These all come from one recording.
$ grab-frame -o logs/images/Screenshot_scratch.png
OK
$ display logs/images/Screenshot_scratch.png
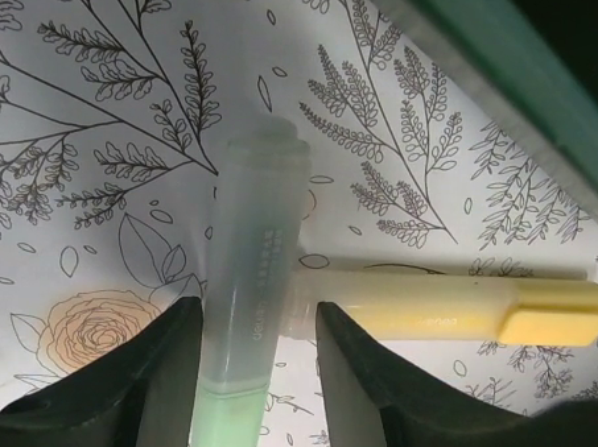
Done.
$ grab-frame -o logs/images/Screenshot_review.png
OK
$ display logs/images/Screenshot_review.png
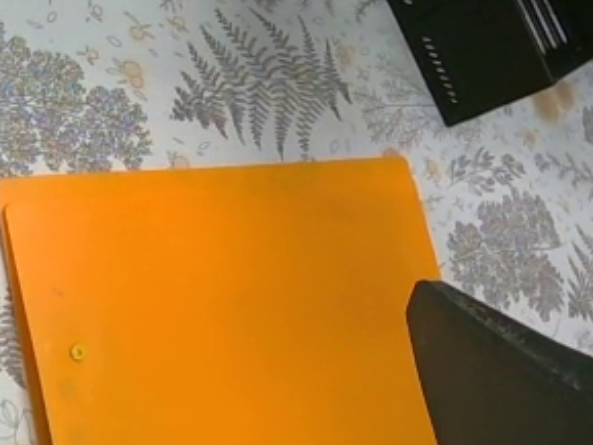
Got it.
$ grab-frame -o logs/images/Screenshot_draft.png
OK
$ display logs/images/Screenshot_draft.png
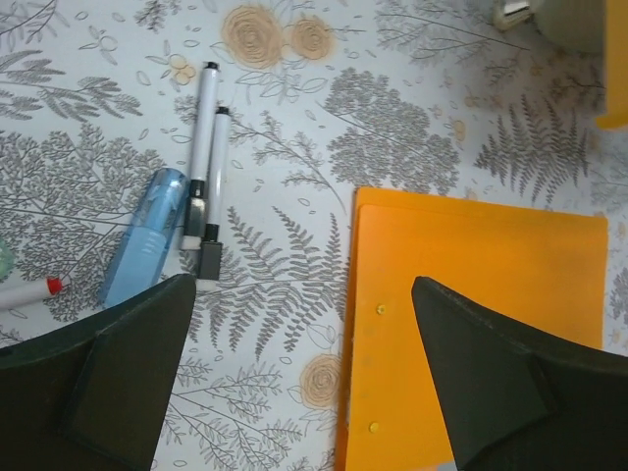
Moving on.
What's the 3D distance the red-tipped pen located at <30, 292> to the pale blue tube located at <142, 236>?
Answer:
about 6.2 cm
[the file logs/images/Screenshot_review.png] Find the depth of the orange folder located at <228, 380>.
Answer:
about 42.2 cm
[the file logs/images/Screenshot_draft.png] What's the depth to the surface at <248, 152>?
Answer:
about 24.6 cm
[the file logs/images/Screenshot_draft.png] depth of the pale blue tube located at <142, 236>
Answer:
about 21.0 cm
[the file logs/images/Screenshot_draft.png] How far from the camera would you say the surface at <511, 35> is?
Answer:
about 33.4 cm
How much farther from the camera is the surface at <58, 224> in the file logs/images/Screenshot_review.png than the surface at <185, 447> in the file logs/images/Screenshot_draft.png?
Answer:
14.0 cm
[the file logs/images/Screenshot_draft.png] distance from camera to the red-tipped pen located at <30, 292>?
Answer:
about 19.6 cm
